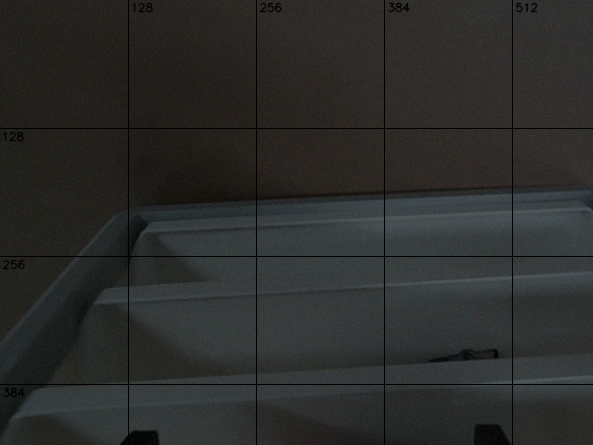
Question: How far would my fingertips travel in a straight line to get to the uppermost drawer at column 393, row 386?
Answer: 2.9 centimeters

